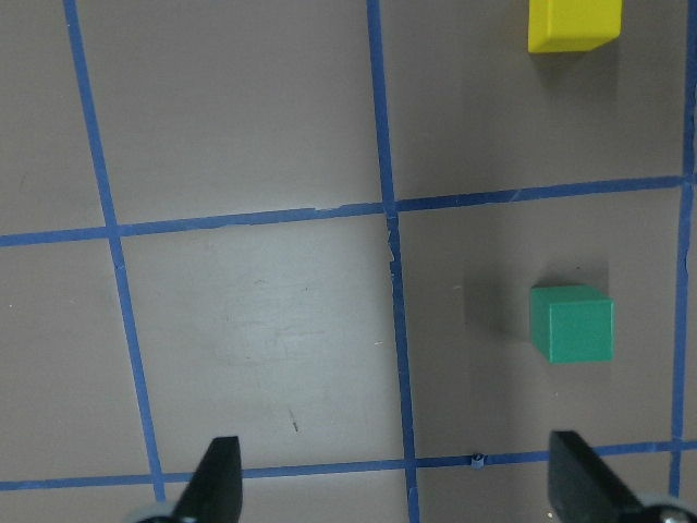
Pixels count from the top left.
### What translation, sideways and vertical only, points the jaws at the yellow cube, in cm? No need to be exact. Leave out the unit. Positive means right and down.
(13, -20)

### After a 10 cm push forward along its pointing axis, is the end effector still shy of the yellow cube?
Yes

